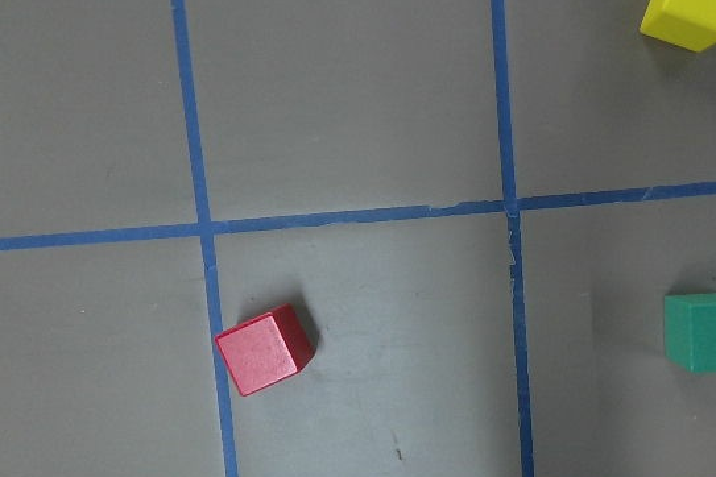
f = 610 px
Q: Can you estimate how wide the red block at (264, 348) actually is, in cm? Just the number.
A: 6.5
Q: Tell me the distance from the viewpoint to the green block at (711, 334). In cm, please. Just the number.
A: 42.7
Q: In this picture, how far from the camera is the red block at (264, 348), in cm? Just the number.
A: 44.0
